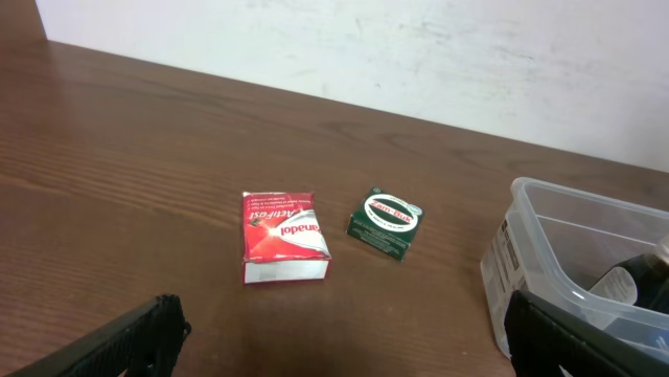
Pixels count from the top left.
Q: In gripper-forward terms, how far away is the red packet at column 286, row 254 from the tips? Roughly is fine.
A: roughly 15 centimeters
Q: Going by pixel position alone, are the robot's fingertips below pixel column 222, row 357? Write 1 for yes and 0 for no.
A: 0
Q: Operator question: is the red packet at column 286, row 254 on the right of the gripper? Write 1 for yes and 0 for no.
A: 0
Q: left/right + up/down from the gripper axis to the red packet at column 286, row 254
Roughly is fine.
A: 4 centimeters left, 9 centimeters down
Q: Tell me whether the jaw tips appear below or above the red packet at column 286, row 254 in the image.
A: below
